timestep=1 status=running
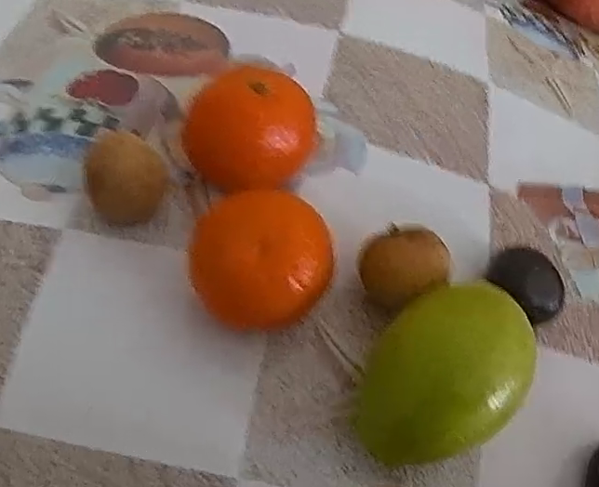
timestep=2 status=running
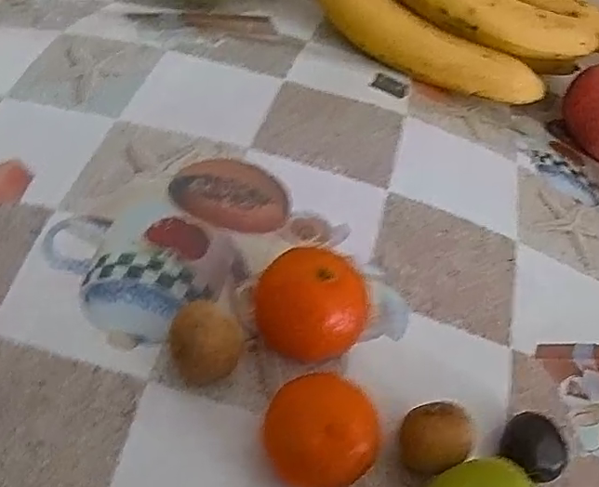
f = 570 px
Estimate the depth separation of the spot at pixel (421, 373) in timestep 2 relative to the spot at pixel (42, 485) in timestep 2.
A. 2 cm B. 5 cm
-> B.
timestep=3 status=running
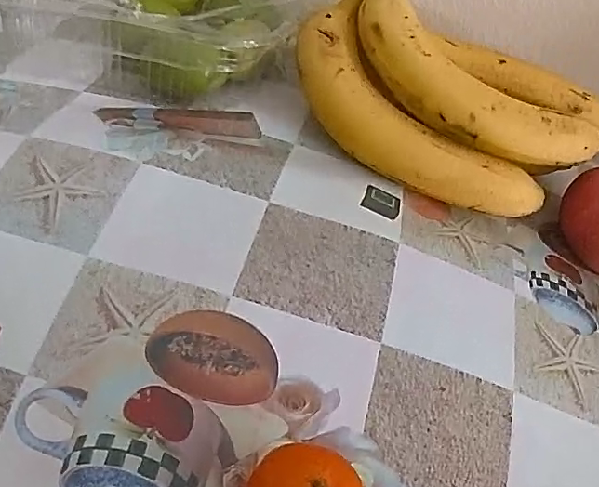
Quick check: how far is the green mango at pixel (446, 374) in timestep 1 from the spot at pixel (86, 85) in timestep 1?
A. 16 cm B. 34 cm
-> A.
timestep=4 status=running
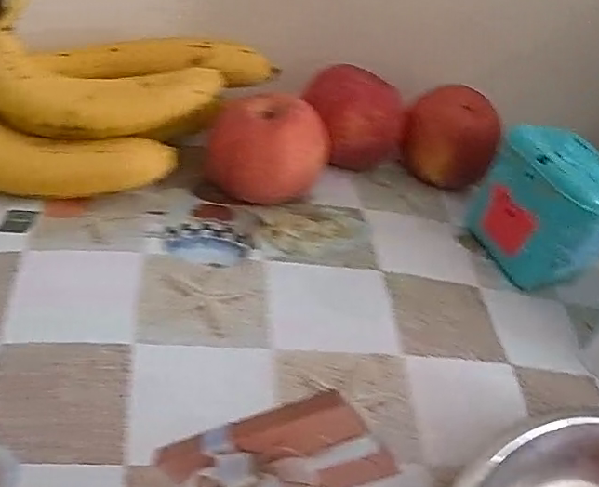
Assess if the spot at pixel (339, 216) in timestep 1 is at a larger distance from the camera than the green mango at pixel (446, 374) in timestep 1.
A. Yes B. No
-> A.
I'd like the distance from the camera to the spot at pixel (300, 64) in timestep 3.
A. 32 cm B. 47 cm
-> A.
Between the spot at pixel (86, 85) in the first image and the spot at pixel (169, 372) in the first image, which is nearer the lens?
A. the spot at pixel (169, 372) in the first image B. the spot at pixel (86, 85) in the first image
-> A.
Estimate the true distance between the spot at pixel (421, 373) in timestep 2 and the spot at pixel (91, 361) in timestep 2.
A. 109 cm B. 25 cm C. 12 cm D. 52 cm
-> C.
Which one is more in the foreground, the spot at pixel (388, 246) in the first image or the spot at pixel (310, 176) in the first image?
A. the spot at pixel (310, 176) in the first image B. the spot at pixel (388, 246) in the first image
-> B.
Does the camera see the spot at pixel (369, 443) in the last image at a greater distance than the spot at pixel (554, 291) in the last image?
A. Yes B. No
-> B.
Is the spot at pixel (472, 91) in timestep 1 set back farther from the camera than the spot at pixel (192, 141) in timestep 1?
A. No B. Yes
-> B.
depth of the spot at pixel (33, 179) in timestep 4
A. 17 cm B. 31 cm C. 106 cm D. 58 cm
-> B.
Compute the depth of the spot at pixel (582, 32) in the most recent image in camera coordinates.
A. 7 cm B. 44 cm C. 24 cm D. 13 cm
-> B.
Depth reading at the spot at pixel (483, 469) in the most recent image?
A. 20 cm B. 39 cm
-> A.
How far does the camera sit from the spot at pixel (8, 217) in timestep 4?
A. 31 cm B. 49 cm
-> A.
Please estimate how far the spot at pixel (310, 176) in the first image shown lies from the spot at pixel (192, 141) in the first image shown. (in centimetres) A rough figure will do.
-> 4 cm
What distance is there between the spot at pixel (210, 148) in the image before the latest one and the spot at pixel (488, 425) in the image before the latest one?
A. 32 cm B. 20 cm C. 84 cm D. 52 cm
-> B.
